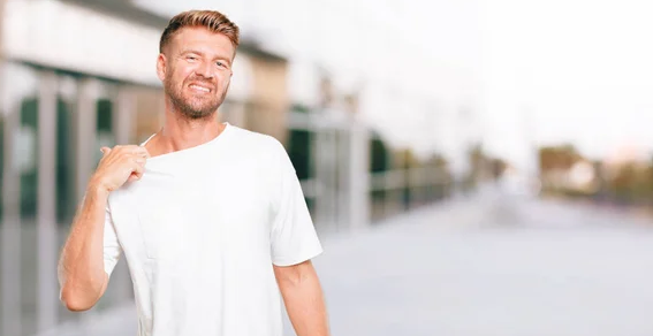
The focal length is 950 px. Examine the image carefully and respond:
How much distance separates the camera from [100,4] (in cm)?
741

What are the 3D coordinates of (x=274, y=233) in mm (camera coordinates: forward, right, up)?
(1914, -105, -131)

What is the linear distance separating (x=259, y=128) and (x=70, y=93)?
516 cm

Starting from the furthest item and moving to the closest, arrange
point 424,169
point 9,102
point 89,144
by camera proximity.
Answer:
point 424,169 > point 89,144 > point 9,102

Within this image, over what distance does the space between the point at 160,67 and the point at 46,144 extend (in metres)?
5.09

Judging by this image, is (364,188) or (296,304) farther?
(364,188)

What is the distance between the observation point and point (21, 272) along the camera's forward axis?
6551mm

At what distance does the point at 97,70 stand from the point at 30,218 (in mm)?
1416

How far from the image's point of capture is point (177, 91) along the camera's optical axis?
1.84 m

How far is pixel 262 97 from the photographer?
12159 millimetres

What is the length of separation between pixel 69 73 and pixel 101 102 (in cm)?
56

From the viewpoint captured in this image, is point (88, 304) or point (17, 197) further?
point (17, 197)

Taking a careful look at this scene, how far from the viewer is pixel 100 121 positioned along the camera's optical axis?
24.7 ft

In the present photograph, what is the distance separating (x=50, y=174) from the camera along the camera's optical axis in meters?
6.74

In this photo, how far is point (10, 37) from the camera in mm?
6197

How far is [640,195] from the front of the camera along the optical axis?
17096mm

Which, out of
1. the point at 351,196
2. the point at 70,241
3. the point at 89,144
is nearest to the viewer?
the point at 70,241

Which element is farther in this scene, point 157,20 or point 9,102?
point 157,20

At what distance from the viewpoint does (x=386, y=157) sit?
18.9 meters

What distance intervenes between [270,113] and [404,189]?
28.4 ft

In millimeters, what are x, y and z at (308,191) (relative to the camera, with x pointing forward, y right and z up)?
(14186, -276, -353)

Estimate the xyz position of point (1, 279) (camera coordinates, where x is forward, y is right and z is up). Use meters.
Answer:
(6.32, -2.17, -0.74)

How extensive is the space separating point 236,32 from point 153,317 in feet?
1.91
